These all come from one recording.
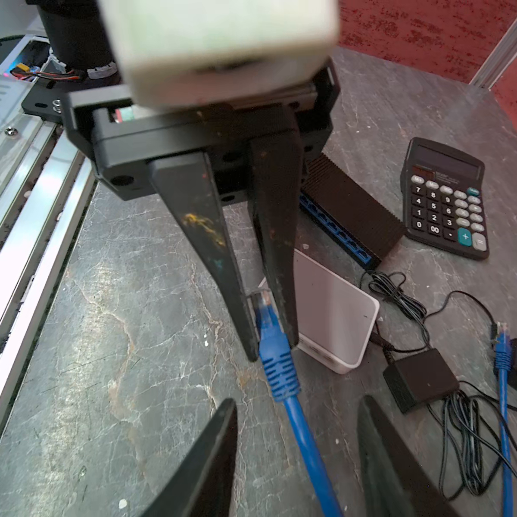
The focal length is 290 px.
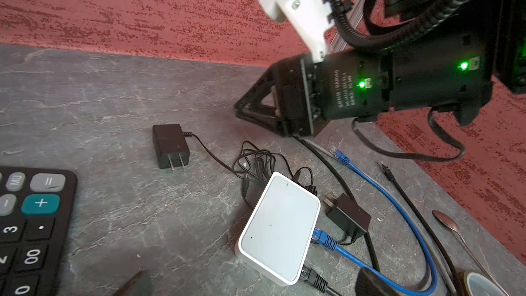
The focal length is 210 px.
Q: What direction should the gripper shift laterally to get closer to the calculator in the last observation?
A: Left.
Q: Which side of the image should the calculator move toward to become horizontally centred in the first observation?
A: Left.
